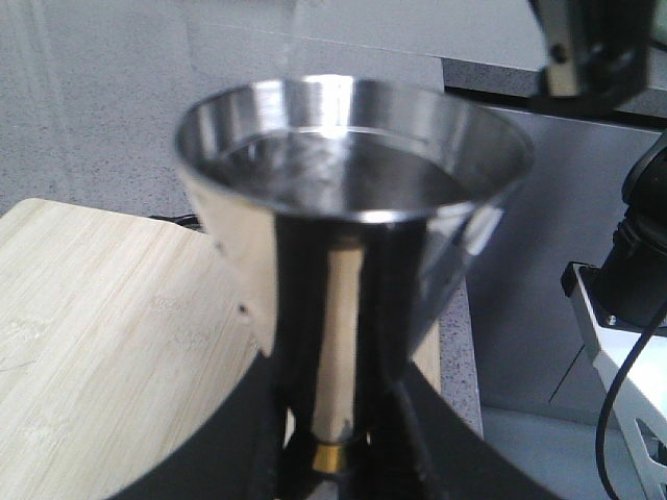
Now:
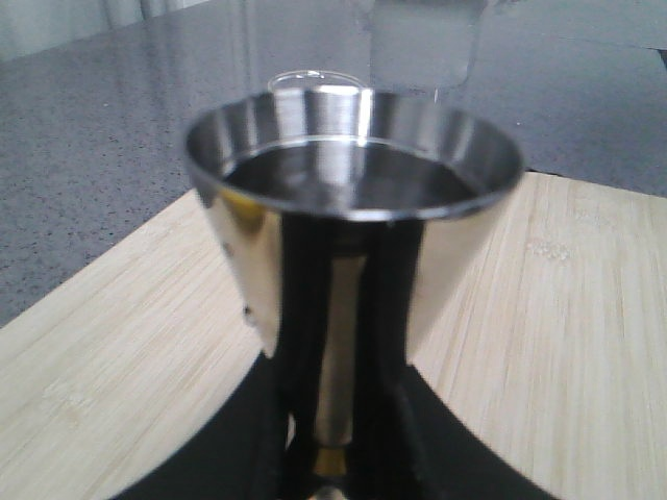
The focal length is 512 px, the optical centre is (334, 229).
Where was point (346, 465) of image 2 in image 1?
moved
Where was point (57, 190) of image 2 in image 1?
out of view
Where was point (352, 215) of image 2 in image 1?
moved
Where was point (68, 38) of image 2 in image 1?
out of view
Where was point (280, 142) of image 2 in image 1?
moved
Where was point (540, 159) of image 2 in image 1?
hidden
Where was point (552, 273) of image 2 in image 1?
hidden
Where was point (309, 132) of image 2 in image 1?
moved
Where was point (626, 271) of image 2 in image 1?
hidden
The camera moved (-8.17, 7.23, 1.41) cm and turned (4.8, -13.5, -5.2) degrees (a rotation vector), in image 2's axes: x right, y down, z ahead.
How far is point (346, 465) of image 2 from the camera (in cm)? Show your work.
Match in image 1: it moved, so can't triangulate
Estimated depth ~ 9.3 cm
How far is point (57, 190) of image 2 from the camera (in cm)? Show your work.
Match in image 1: out of view, so can't triangulate
Estimated depth ~ 31.0 cm
